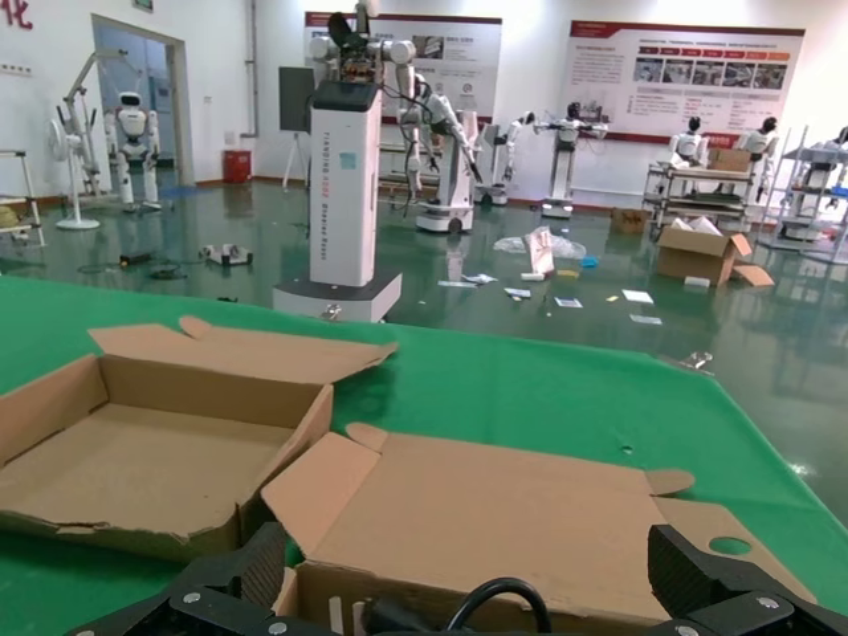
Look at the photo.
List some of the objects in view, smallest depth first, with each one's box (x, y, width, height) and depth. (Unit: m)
- open brown cardboard box: [262, 424, 550, 211]; 0.348 m
- open brown cardboard box: [0, 318, 396, 242]; 0.471 m
- white humanoid robot: [273, 1, 147, 321]; 2.690 m
- metal cart: [0, 150, 45, 98]; 4.235 m
- open brown cardboard box: [657, 227, 117, 59]; 4.526 m
- white standing fan: [48, 121, 53, 110]; 4.915 m
- white humanoid robot: [780, 126, 68, 115]; 4.980 m
- white plastic bag: [493, 236, 94, 24]; 5.043 m
- white humanoid robot: [735, 117, 44, 87]; 5.259 m
- metal cart: [643, 163, 110, 70]; 5.536 m
- white humanoid robot: [105, 91, 57, 120]; 5.591 m
- white humanoid robot: [657, 117, 52, 79]; 5.631 m
- white humanoid robot: [416, 76, 65, 157]; 5.660 m
- wall poster board: [566, 21, 238, 126]; 6.183 m
- wall poster board: [305, 12, 197, 110]; 6.424 m
- white humanoid robot: [534, 102, 74, 117]; 6.579 m
- white humanoid robot: [474, 111, 61, 94]; 6.683 m
- red box: [223, 150, 29, 33]; 6.949 m

